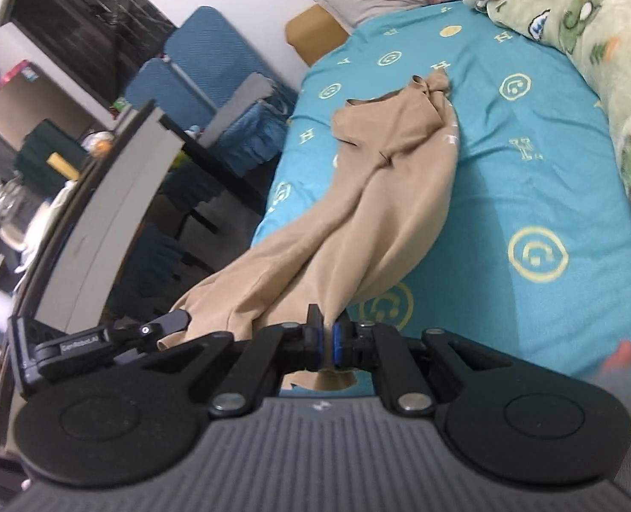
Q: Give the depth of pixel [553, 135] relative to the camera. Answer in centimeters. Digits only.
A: 35.1
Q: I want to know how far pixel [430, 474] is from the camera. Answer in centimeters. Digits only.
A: 4.0
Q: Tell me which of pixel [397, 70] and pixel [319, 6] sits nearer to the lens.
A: pixel [397, 70]
